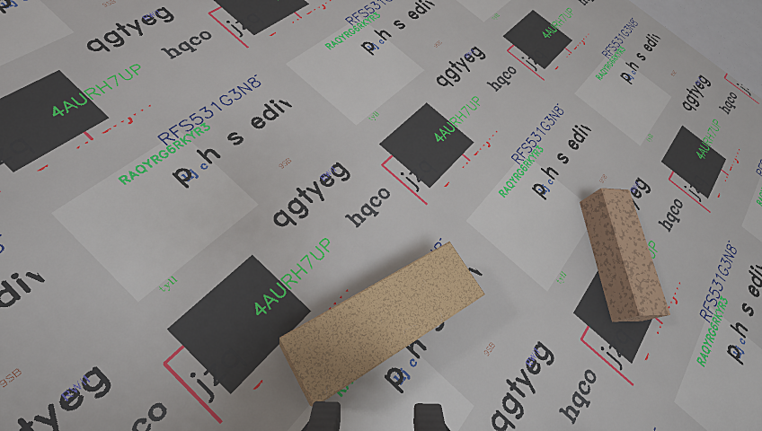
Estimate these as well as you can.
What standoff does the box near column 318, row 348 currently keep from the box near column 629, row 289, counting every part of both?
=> 11 cm
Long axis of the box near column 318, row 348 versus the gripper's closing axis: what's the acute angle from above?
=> 33°
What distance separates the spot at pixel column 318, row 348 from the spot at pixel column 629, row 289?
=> 20 cm
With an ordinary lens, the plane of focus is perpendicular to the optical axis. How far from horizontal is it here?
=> 27°
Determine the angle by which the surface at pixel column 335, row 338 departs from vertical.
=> 90°
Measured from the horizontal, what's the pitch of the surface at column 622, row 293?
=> 90°
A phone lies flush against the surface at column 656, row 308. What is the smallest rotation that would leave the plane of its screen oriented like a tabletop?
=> 0°
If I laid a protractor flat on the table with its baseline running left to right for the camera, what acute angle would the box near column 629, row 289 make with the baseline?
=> 87°
